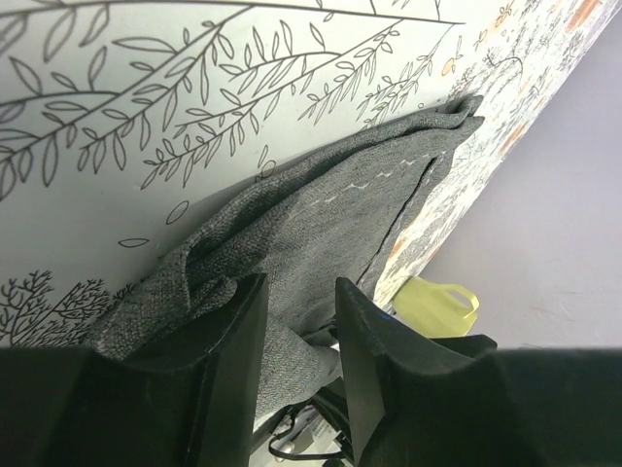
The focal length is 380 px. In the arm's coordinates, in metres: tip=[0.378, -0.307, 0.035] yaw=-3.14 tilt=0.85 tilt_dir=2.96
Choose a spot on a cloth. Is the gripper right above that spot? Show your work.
Cloth: pixel (318, 223)
Spot straight below the gripper: (279, 266)
Error right in the picture ≈ 0.022 m
Error up in the picture ≈ 0.007 m
Picture right, in the arm's axes = (cos(yaw), sin(yaw)) = (cos(-3.14), sin(-3.14)) = (-1.000, -0.002)
Picture up, in the arm's axes = (-sin(yaw), cos(yaw)) = (0.002, -1.000)
Move = error right * picture right + error up * picture up = 0.022 * (-1.000, -0.002) + 0.007 * (0.002, -1.000) = (-0.022, -0.007) m
New position = tip + move = (0.378, -0.307) + (-0.022, -0.007) = (0.356, -0.314) m
Distance to move = sqrt((-0.022)^2 + (-0.007)^2) = 0.023 m
Lined up (within 0.02 m)? 0.023 >= 0.02, so no
